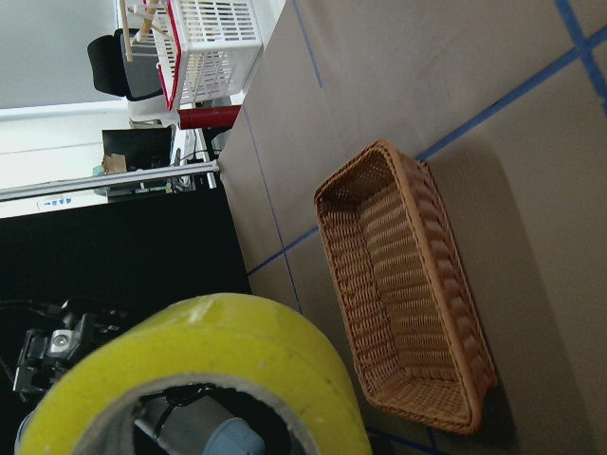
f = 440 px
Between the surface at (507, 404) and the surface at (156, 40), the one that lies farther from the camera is the surface at (156, 40).
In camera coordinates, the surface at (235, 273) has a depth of 145.9 cm.
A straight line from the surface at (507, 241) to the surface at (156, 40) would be 134.4 cm long.
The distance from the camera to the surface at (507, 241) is 45.4 cm.
